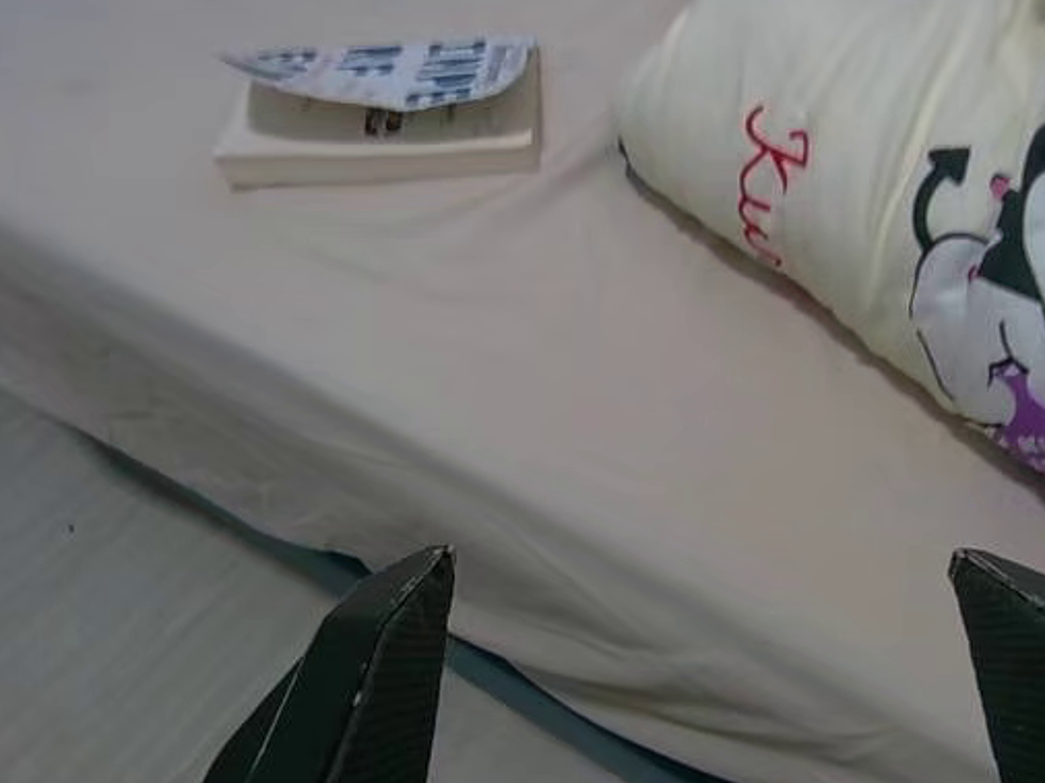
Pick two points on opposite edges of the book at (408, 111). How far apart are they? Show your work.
Actual span ~ 20.4 cm
Edges: (230, 121), (539, 104)
Span in pixels = sqrt((539 - 230)**2 + (121 - 104)**2) = 309 px
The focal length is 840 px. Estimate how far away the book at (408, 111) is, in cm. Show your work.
Distance from the camera = focal length * actual span / span in pixels = 840 * 20.4 / 309 = 55.5 cm
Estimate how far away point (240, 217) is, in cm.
52.3
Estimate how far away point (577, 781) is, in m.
0.784
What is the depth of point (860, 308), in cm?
40.3
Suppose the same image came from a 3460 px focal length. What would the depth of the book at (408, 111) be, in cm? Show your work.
Distance from the camera = focal length * actual span / span in pixels = 3460 * 20.4 / 309 = 228.4 cm
